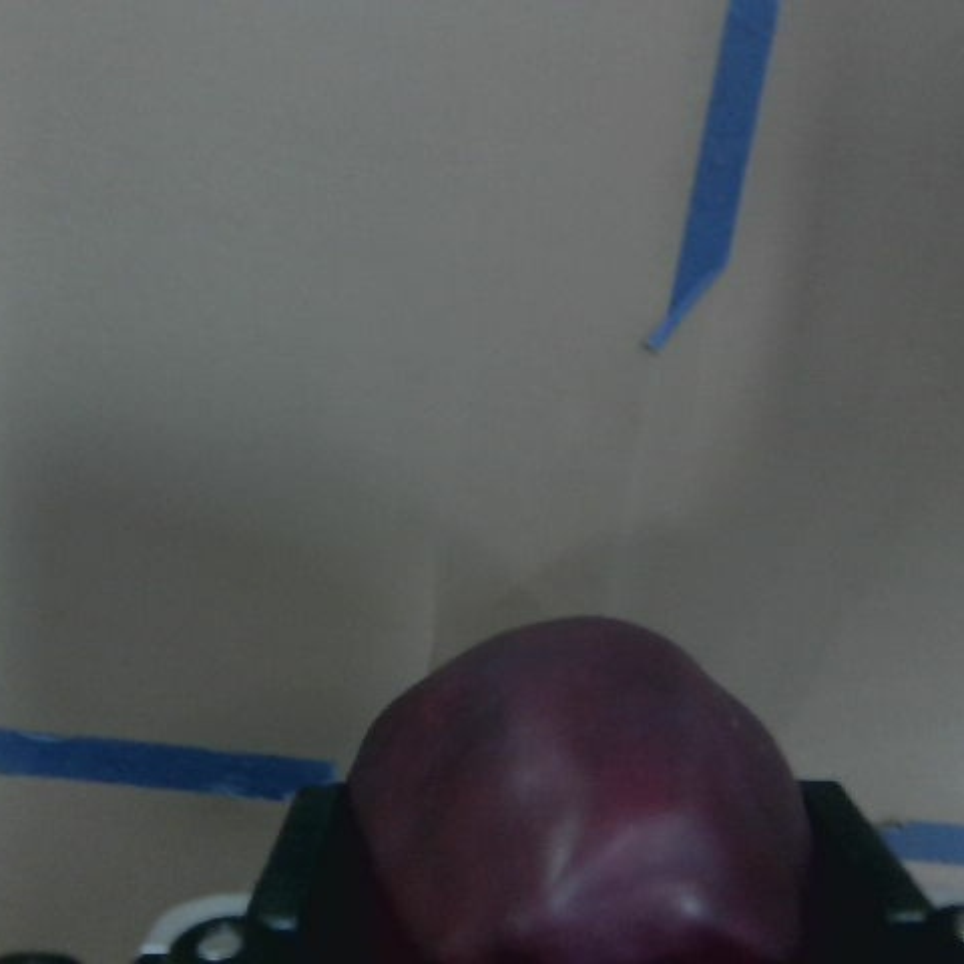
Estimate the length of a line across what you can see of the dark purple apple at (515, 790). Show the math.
Physical span ≈ 6.9 cm
Edges: (350, 790), (798, 790)
Apparent span = 798 - 350 = 448 px
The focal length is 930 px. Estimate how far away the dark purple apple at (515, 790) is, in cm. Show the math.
Depth = focal length · physical span / apparent span = 930 · 6.9 / 448 = 14.3 cm
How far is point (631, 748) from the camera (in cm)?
13.7
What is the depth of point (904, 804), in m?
0.20
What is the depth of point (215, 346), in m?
0.18
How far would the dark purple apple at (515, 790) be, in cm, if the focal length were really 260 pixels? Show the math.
Depth = focal length · physical span / apparent span = 260 · 6.9 / 448 = 4.0 cm
